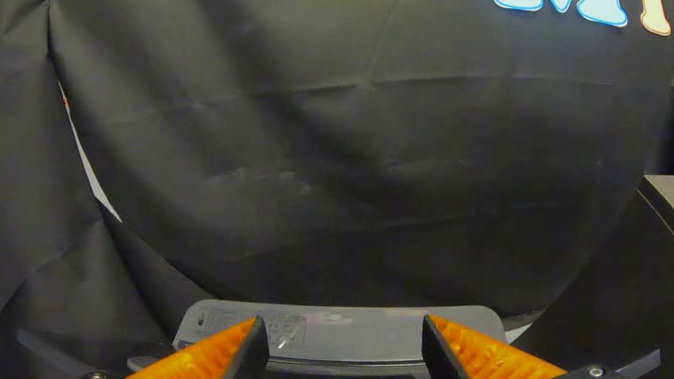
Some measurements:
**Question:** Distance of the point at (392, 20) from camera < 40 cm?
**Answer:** No.

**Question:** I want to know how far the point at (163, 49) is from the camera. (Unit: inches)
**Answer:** 18 in.

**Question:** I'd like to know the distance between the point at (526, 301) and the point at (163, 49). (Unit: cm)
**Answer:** 131 cm.

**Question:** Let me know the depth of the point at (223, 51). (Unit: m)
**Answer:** 0.51 m.

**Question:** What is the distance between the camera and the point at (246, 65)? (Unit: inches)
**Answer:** 21 in.

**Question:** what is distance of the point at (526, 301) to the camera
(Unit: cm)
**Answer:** 95 cm.

